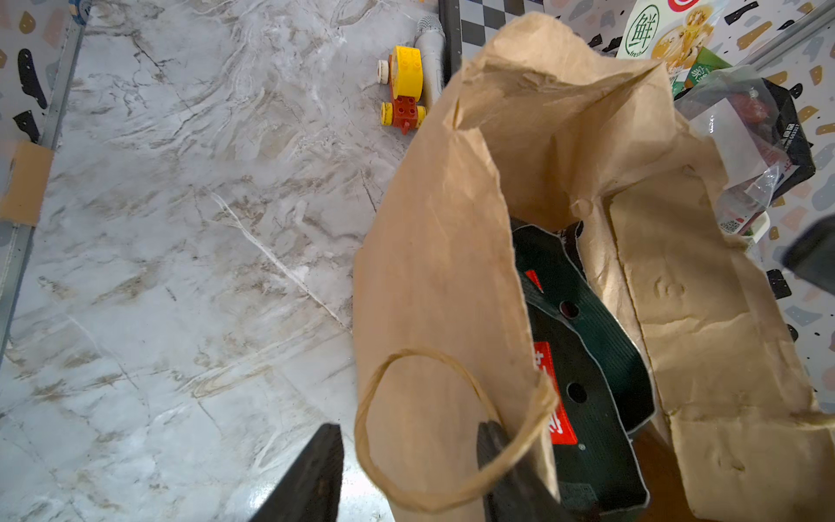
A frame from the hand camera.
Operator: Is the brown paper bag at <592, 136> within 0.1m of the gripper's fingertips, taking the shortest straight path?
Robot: no
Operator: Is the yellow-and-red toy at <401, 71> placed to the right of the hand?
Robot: no
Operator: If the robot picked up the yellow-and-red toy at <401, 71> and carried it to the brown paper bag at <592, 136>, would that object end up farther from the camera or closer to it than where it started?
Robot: closer
